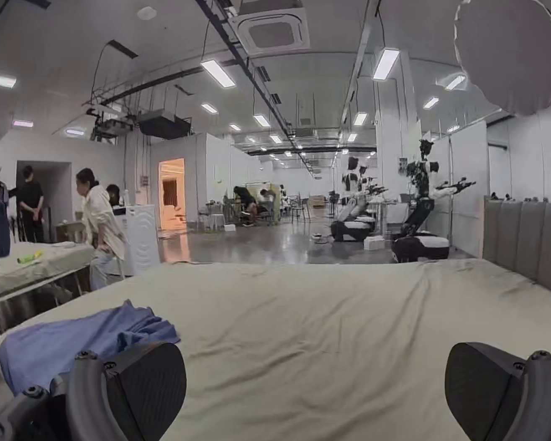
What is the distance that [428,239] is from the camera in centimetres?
235.0

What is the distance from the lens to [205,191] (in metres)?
7.54

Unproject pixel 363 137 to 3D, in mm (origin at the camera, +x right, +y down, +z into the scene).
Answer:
(3179, -3141, 8101)

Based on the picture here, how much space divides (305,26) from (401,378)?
12.676 ft

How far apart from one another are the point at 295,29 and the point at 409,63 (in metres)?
4.86

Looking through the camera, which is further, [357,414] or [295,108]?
[295,108]

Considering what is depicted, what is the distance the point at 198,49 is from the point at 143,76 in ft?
7.66

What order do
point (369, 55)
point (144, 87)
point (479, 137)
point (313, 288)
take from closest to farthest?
point (313, 288) < point (479, 137) < point (144, 87) < point (369, 55)

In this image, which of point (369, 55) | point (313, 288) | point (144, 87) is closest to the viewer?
point (313, 288)

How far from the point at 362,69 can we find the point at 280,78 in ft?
9.45

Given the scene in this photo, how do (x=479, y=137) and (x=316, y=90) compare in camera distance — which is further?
(x=316, y=90)

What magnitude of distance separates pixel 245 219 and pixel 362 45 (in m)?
5.71

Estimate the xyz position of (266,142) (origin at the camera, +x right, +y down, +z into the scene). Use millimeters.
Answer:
(-387, -2941, 8756)

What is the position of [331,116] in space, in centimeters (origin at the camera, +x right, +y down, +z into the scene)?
(203.4, -405.1, 846.2)

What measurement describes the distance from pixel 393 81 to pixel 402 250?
567.3 centimetres

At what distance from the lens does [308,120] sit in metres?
8.72

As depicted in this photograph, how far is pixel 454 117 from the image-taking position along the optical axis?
24.380 ft

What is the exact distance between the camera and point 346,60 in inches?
245.38

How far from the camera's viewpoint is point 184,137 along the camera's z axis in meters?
7.58

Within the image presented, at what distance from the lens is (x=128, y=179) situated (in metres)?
7.18

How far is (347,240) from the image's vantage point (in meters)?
4.32

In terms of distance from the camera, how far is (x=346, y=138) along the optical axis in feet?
26.93

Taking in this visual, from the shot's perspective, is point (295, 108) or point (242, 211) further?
point (295, 108)
